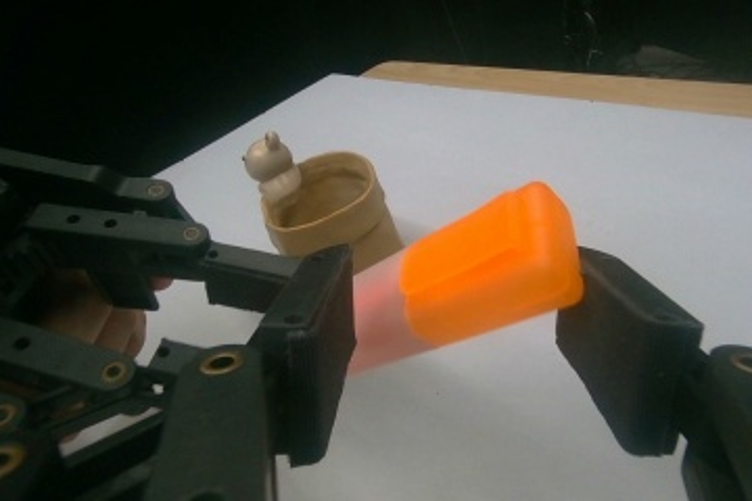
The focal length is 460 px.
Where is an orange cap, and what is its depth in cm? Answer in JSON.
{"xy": [491, 270], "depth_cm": 8.1}
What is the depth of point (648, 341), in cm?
6.7
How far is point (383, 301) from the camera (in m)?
0.103
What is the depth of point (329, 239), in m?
0.229
